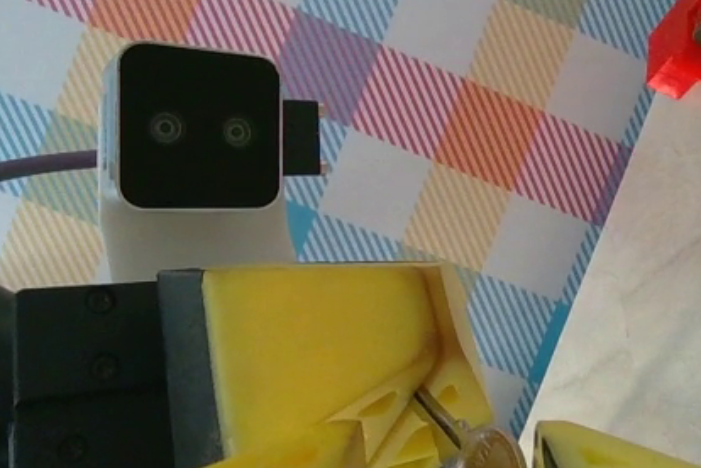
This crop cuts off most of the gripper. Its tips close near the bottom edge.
Relative to the gripper, how far over to the left or right is the key at pixel (488, 458) in centimetres?
=> 0.5 to the right
